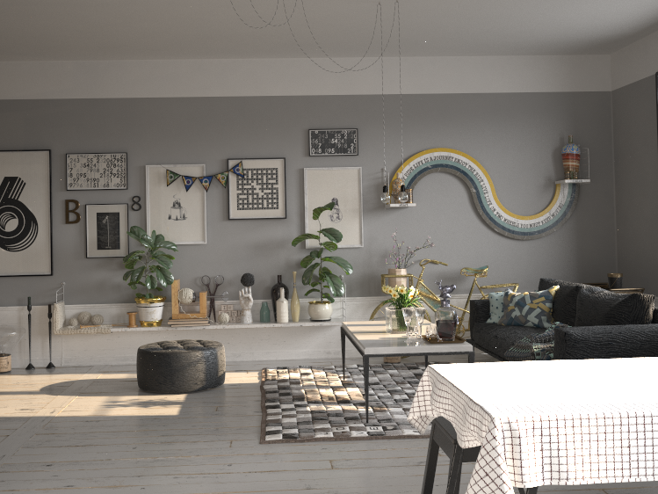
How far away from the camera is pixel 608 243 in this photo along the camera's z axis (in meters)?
8.02

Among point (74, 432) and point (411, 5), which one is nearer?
point (74, 432)

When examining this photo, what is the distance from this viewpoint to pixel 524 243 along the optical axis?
795 centimetres

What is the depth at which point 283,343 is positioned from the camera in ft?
25.4

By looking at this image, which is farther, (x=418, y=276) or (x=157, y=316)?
(x=418, y=276)

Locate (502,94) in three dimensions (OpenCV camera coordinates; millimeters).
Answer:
(1763, -1548, 7893)

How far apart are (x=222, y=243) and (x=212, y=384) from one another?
1797 mm

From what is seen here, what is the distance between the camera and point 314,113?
25.4 ft

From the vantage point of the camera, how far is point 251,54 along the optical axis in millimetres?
7498

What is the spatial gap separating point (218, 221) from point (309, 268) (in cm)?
103

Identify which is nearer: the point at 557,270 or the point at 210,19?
the point at 210,19

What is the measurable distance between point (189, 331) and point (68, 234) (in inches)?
59.9

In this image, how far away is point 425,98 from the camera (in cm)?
783

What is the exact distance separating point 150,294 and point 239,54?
2.47 meters

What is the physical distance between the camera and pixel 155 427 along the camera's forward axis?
5.15 metres

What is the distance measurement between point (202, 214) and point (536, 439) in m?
5.88

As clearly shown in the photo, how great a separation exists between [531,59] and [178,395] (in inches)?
190

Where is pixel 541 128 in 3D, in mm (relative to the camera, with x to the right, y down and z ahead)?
(2158, -1203, 7936)

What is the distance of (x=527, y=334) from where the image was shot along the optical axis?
6295 mm

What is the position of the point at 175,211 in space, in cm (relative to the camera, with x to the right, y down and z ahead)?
(-152, -35, 761)

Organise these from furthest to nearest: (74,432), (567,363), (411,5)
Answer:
1. (411,5)
2. (74,432)
3. (567,363)

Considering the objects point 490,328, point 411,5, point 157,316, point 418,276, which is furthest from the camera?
point 418,276

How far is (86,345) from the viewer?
7587 mm
